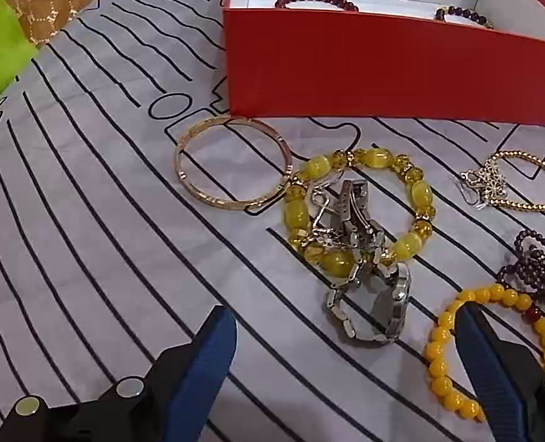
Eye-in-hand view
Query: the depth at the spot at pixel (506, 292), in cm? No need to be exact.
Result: ~15 centimeters
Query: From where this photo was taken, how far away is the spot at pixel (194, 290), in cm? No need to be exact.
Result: ~16 centimeters
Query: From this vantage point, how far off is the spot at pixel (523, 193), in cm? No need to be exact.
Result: ~18 centimeters
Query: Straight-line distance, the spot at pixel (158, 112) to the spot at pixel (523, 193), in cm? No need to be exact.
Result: ~21 centimeters
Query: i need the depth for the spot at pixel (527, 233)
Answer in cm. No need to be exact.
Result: ~16 centimeters
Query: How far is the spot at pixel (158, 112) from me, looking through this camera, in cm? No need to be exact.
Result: ~21 centimeters
